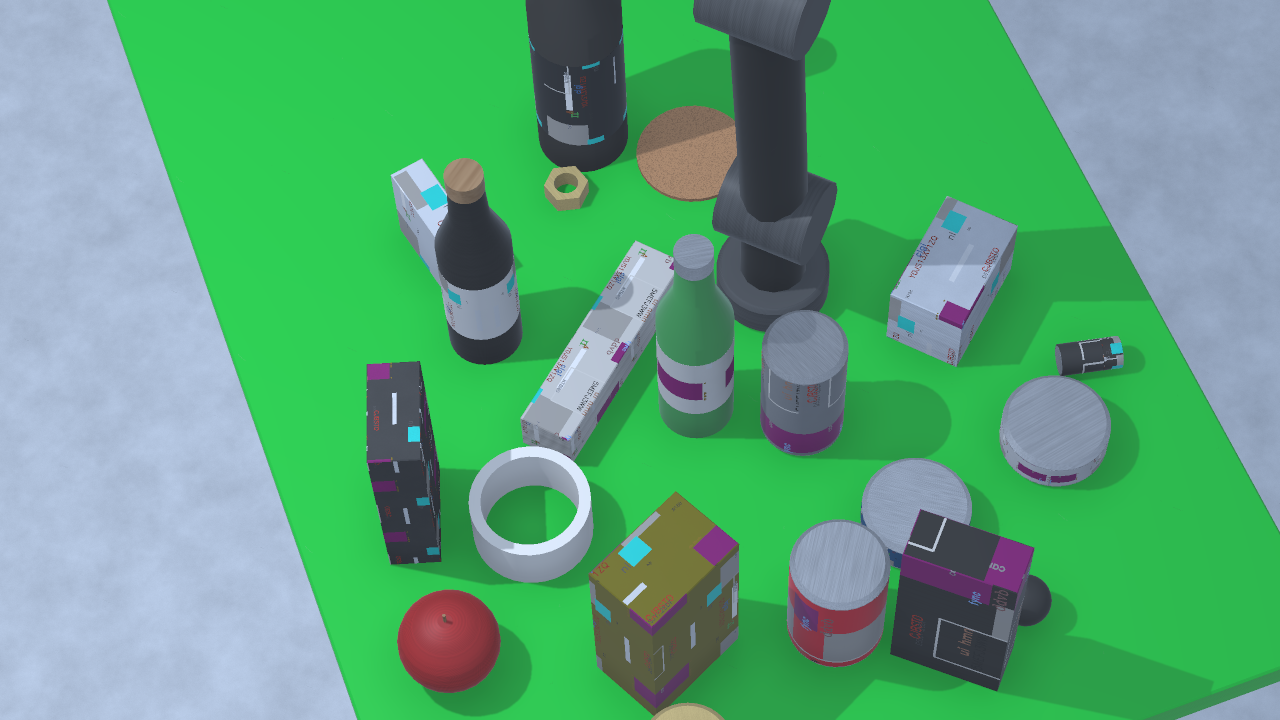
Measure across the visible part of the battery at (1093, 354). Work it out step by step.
True size ≈ 5.3 cm
Edge pixels: (1056, 360), (1122, 351)
Size in the image = √((1122 − 1056)² + (360 − 351)²) = 67 px
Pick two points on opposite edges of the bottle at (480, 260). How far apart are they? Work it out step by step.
True size ≈ 5.8 cm
Edge pixels: (438, 266), (513, 256)
Size in the image = √((513 − 438)² + (266 − 256)²) = 76 px
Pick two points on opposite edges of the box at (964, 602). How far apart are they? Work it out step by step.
True size ≈ 9.0 cm
Edge pixels: (899, 580), (1018, 620)
Size in the image = √((1018 − 899)² + (620 − 580)²) = 126 px
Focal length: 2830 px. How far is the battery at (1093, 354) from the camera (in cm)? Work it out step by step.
Depth = focal length × true size ÷ size in the image = 2830 × 5.3 ÷ 67 = 223.9 cm
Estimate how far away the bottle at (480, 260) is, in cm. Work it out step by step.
Depth = focal length × true size ÷ size in the image = 2830 × 5.8 ÷ 76 = 216.0 cm
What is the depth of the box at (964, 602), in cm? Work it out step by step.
Depth = focal length × true size ÷ size in the image = 2830 × 9.0 ÷ 126 = 202.1 cm
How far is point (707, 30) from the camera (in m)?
2.453
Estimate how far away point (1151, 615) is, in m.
2.164
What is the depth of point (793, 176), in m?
2.130
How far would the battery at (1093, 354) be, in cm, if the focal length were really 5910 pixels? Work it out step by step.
Depth = focal length × true size ÷ size in the image = 5910 × 5.3 ÷ 67 = 467.5 cm
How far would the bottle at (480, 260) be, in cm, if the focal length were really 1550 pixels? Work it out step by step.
Depth = focal length × true size ÷ size in the image = 1550 × 5.8 ÷ 76 = 118.3 cm
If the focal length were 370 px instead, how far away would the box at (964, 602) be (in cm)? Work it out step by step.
Depth = focal length × true size ÷ size in the image = 370 × 9.0 ÷ 126 = 26.4 cm
